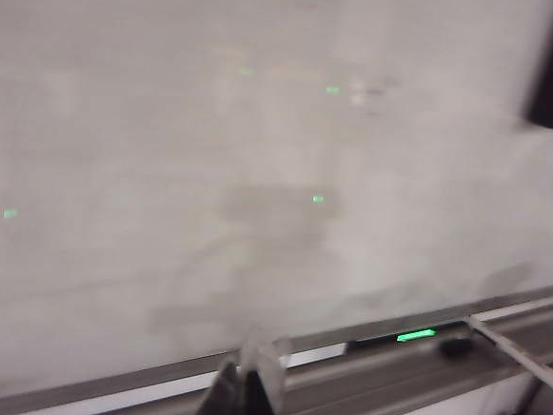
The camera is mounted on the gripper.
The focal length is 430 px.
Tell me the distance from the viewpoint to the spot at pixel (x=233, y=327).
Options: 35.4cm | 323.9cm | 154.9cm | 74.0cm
35.4cm
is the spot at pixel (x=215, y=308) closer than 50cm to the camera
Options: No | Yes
Yes
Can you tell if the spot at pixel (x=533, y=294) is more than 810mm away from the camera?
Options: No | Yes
No
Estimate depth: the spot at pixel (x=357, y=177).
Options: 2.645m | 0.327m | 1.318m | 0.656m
0.327m
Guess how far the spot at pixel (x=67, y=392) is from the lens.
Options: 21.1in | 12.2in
12.2in
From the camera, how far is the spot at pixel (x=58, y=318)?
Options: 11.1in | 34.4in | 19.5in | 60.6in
11.1in
